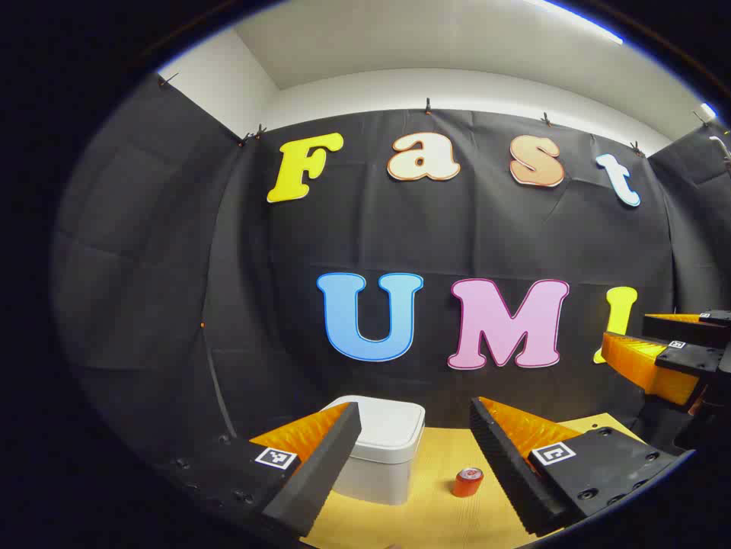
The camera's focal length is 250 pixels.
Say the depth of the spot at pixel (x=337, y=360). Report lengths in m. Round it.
0.78
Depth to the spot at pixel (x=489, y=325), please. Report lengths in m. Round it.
0.61
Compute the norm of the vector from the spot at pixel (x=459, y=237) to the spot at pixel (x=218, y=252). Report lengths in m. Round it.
0.85
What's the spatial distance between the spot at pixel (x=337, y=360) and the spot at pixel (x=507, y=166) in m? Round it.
0.92
